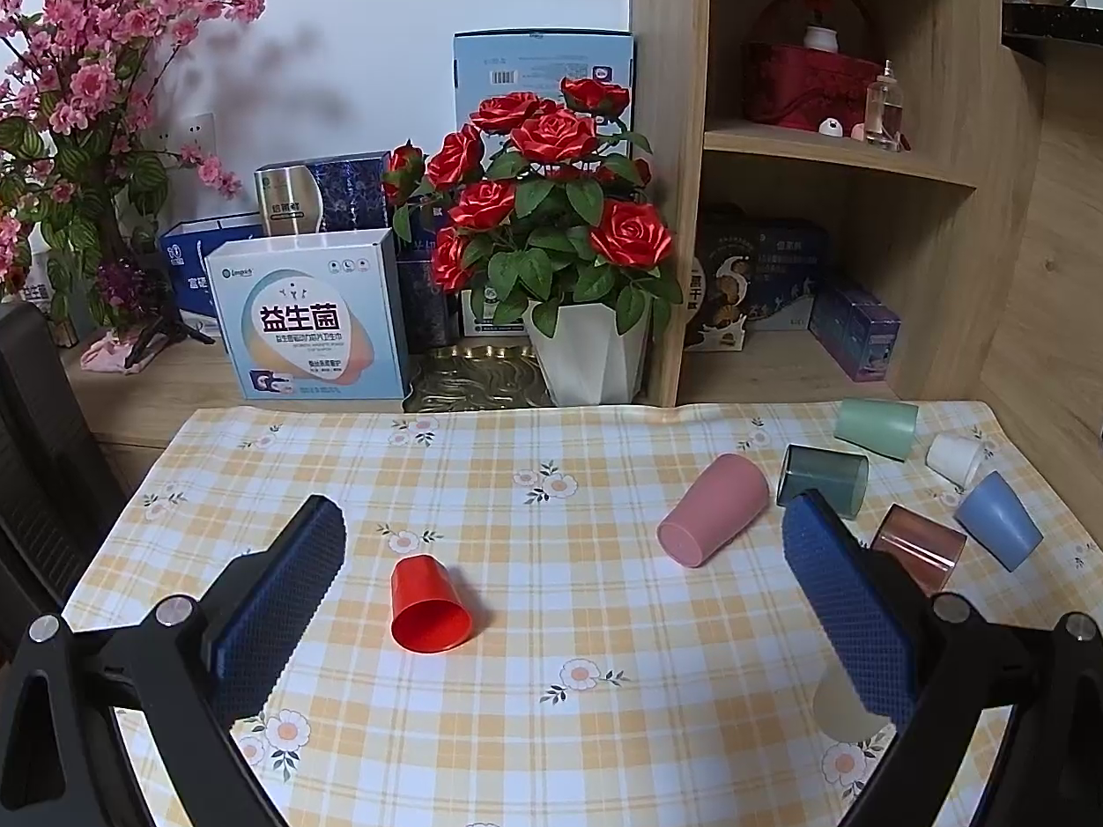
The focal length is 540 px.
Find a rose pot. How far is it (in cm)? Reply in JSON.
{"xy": [590, 365], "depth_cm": 66.0}
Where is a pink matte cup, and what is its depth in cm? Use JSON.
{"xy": [728, 496], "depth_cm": 47.9}
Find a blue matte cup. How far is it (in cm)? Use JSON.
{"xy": [992, 512], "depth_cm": 43.2}
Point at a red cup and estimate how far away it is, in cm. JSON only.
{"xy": [443, 616], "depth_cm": 41.6}
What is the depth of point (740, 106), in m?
0.819
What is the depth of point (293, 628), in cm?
8.0
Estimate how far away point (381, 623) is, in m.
0.408
